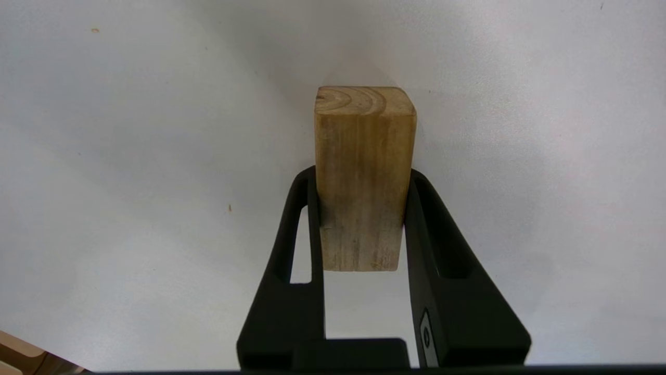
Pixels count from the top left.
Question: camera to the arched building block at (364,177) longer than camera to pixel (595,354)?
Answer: Nope.

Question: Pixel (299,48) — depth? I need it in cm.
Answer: I'd say 11.2 centimetres.

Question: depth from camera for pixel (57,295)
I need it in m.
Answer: 0.178 metres from the camera.

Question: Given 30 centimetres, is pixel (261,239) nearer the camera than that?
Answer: Yep.

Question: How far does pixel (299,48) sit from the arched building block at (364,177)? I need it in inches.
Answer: About 2.0 inches apart.

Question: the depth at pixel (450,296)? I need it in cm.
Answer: I'd say 7.2 centimetres.

